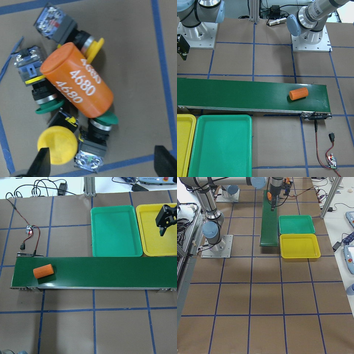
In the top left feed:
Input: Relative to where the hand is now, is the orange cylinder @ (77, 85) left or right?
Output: left
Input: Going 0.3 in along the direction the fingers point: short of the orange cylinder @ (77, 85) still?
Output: yes
